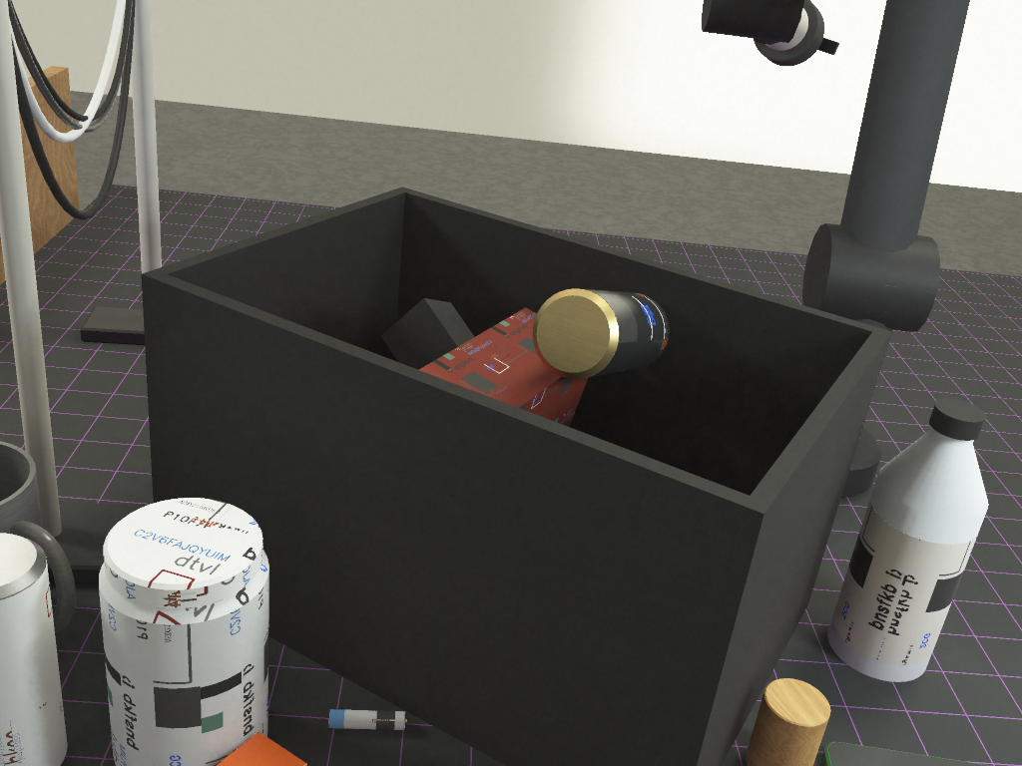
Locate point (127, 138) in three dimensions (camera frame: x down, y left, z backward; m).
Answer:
(-1.011, 1.583, -4.313)

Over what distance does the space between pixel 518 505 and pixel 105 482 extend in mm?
417

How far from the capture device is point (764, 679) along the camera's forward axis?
665 millimetres

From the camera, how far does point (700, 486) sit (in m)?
0.469

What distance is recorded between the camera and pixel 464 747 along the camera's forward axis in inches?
23.83

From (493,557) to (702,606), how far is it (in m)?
0.114

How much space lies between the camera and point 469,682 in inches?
23.16

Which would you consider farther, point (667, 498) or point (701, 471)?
point (701, 471)

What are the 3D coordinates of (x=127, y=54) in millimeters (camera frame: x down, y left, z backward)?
(-269, 314, -856)

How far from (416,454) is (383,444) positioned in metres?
0.021

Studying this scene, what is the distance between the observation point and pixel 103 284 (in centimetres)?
112.0

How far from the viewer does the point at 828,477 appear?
0.618 metres

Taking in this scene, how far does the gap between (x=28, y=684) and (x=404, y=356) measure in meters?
0.301

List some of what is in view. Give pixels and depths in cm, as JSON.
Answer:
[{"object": "can", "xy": [599, 332], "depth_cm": 60.2}, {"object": "block", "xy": [426, 333], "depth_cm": 69.7}]

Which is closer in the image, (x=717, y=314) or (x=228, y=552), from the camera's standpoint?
(x=228, y=552)

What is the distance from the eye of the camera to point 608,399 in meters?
0.775

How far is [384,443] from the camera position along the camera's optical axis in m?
0.557
